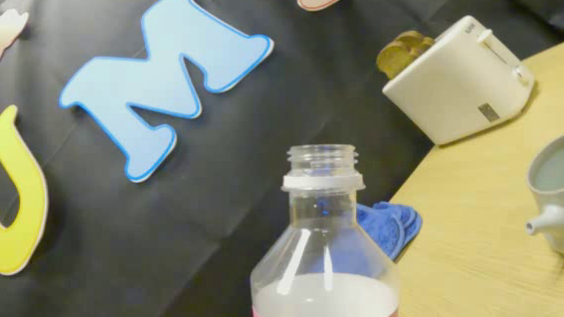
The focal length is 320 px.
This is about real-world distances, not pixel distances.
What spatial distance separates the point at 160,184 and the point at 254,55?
1.068ft

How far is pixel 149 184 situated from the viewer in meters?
0.53

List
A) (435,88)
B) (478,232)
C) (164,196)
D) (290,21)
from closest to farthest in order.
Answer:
(478,232), (435,88), (164,196), (290,21)

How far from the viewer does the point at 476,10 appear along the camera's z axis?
61.1 cm

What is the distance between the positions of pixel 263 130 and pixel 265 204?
0.15m

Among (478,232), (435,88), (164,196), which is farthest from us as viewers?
(164,196)

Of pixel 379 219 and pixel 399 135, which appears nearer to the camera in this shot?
pixel 379 219

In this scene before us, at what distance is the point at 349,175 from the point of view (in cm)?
11.7

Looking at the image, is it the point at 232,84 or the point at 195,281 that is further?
the point at 232,84

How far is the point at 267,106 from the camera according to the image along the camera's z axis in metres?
0.58

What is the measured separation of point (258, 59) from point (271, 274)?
55.4 cm

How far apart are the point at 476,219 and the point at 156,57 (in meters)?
0.62

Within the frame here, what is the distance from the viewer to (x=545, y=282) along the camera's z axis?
0.14 metres

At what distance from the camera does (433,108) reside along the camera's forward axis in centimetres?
48.7

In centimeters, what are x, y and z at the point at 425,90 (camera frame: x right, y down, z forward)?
(22.7, -12.9, 46.6)

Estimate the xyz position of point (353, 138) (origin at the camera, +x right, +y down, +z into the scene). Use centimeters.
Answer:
(13.4, -4.4, 58.5)

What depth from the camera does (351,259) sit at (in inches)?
4.26

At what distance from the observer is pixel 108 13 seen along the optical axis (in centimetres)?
59.3

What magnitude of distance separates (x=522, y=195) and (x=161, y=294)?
0.56 m

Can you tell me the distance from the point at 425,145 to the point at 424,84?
19.7 cm

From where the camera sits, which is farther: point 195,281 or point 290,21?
point 290,21

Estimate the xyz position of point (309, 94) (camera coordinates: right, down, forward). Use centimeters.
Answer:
(5.1, -13.8, 59.2)

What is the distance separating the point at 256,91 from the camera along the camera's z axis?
0.58m
